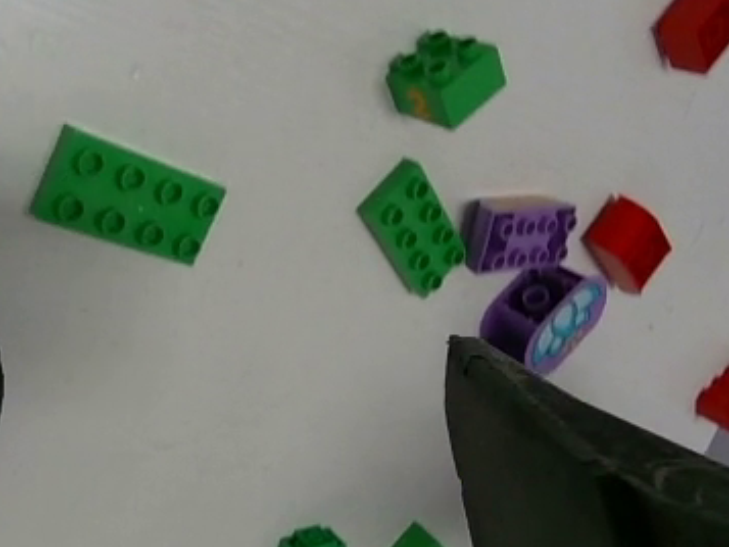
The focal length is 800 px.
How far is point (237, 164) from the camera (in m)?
0.299
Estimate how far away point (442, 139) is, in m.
0.353
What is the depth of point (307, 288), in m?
0.343
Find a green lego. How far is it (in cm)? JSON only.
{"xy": [107, 192], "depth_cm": 26.4}
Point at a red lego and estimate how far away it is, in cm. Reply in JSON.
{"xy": [623, 239], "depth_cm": 43.5}
